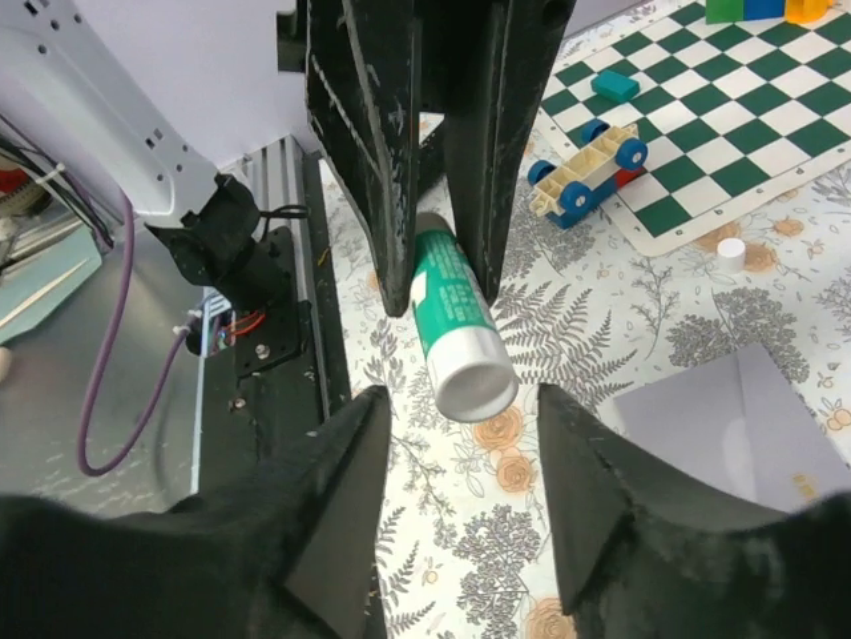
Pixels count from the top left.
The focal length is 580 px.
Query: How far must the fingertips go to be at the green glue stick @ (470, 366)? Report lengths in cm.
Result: The gap is 2.8cm.
